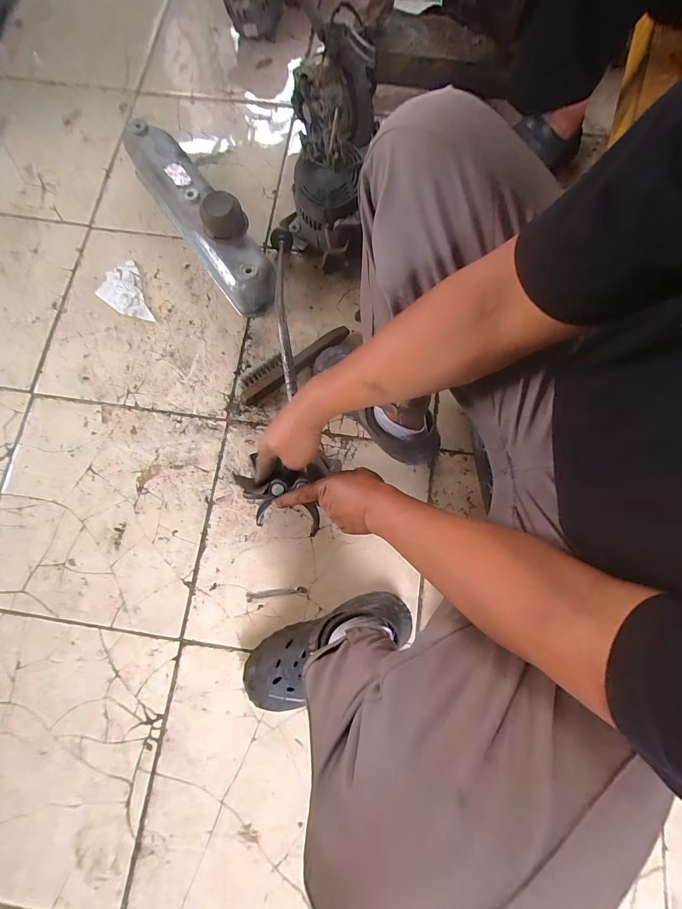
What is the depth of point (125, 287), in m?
0.74
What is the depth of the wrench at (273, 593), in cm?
62.2
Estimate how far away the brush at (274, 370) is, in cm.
69.1
